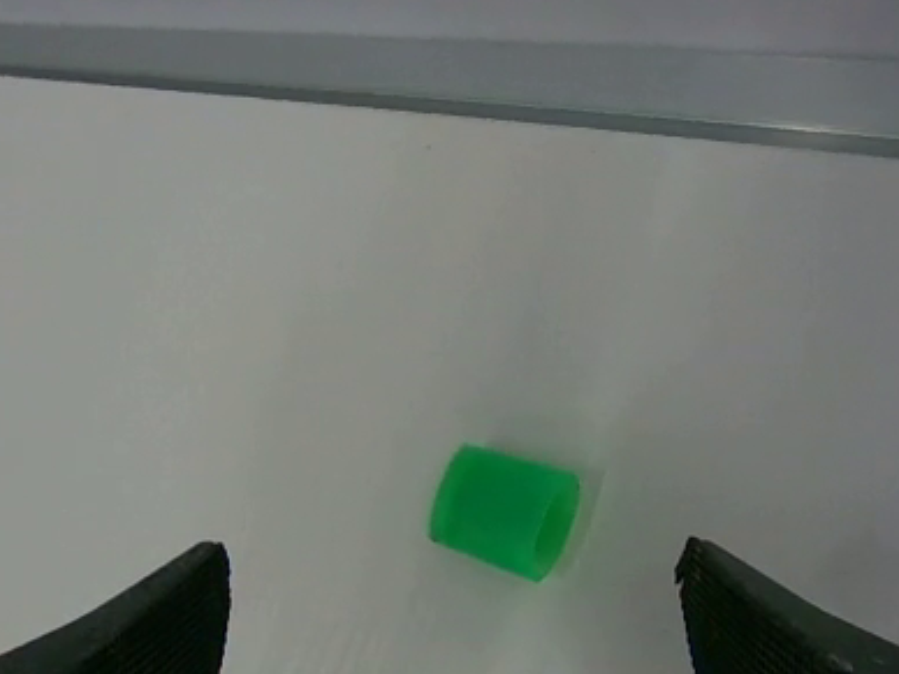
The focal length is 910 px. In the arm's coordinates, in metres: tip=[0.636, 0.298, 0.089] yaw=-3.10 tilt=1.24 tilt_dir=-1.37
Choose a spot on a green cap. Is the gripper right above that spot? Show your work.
Green cap: at (501, 508)
Where the gripper would land: (582, 621)
Gap right in the picture ≈ -0.014 m
Gap up in the picture ≈ 0.026 m
Picture right, in the arm's axes = (cos(yaw), sin(yaw)) = (cos(-3.10), sin(-3.10)) = (-0.999, -0.042)
Picture up, in the arm's axes = (-sin(yaw), cos(yaw)) = (0.042, -0.999)
Move = gap right × picture right + gap up × picture up = -0.014 × (-0.999, -0.042) + 0.026 × (0.042, -0.999) = (0.015, -0.025) m
Goal = tip + move = (0.636, 0.298) + (0.015, -0.025) = (0.651, 0.273) m
Distance to move = √(0.015² + (-0.025)²) = 0.029 m
Lined up (within 0.02 m)? 0.029 ≥ 0.02, so no
